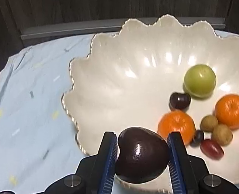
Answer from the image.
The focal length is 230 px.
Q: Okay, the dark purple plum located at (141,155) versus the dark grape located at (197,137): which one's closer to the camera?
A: dark purple plum
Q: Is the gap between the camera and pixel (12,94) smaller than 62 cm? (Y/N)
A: Y
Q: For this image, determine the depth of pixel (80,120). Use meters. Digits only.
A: 0.263
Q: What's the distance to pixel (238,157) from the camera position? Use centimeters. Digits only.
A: 24.3
